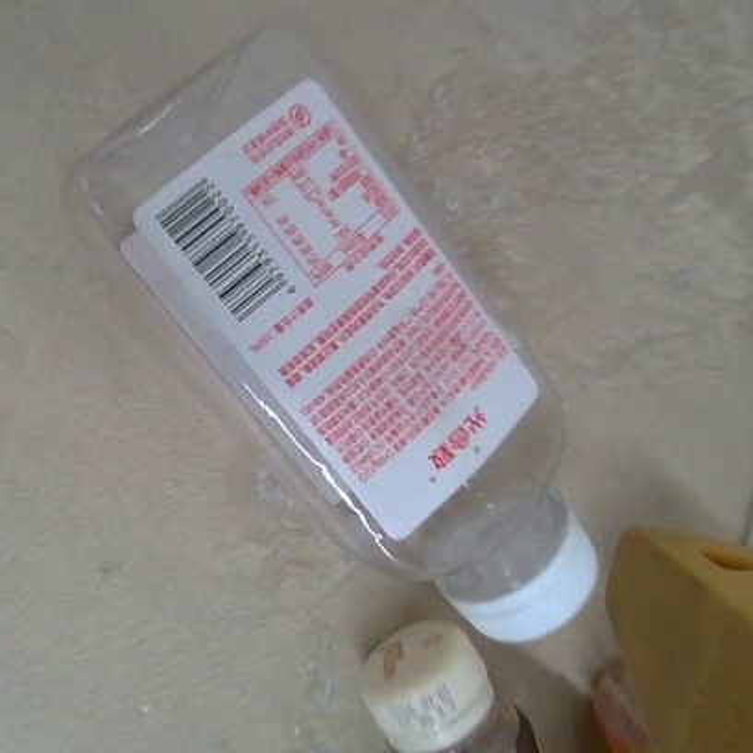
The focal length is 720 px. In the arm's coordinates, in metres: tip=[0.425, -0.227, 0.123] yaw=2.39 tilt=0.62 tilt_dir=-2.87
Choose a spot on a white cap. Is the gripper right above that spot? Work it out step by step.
White cap: pixel (425, 680)
Where the gripper would land: (143, 459)
Error right in the image ≈ 0.065 m
Error up in the image ≈ -0.052 m
Image right, in the arm's axes = (cos(yaw), sin(yaw)) = (cos(2.39), sin(2.39)) = (-0.731, 0.683)
Image up, in the arm's axes = (-sin(yaw), cos(yaw)) = (-0.683, -0.731)
Move = error right * image right + error up * image up = 0.065 * (-0.731, 0.683) + (-0.052) * (-0.683, -0.731) = (-0.012, 0.082) m
Target = tip + move = (0.425, -0.227) + (-0.012, 0.082) = (0.413, -0.145) m
Distance to move = sqrt((-0.012)^2 + 0.082^2) = 0.083 m
Lined up (within 0.02 m)? 0.083 >= 0.02, so no
